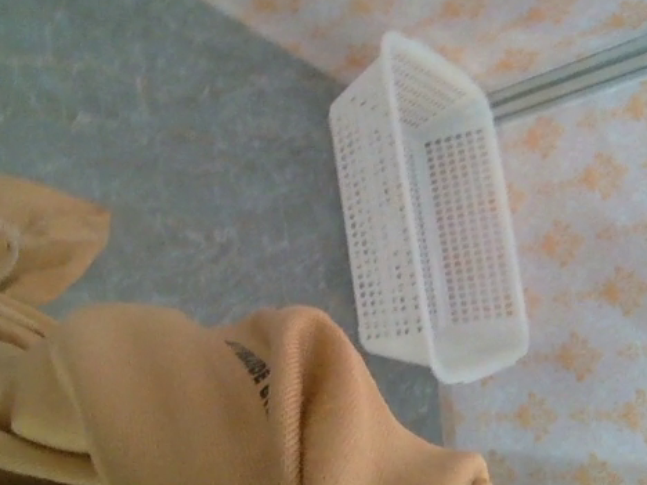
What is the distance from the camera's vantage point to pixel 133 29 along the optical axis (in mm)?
430

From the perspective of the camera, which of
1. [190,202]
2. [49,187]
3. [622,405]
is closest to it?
[49,187]

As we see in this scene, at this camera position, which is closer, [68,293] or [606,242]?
[68,293]

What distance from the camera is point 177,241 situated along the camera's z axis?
420 millimetres

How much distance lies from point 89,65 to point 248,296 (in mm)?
211

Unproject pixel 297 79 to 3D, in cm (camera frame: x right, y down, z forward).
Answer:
(-2.7, -17.1, 58.2)

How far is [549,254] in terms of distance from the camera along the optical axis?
2.232 ft

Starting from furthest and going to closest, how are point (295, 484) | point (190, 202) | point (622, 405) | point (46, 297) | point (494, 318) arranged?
1. point (494, 318)
2. point (622, 405)
3. point (190, 202)
4. point (46, 297)
5. point (295, 484)

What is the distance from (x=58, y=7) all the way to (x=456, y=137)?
0.498 m

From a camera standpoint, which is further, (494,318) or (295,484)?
(494,318)

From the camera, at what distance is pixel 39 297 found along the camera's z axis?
32.3 cm

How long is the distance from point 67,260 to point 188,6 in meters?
0.260

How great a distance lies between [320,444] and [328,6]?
0.525m

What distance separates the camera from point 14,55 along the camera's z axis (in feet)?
1.161

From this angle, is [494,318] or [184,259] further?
[494,318]

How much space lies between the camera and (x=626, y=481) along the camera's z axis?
0.589 m

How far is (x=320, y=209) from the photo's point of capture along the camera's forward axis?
0.567 m

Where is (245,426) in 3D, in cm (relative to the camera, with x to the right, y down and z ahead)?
(-1.2, 2.8, 8.3)

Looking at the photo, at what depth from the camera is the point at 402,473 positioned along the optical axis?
79 mm

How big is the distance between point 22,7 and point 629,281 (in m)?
0.638

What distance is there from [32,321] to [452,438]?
0.582 meters

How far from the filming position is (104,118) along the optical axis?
1.292 feet

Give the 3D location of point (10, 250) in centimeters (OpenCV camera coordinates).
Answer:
(-17.7, 0.5, 31.0)
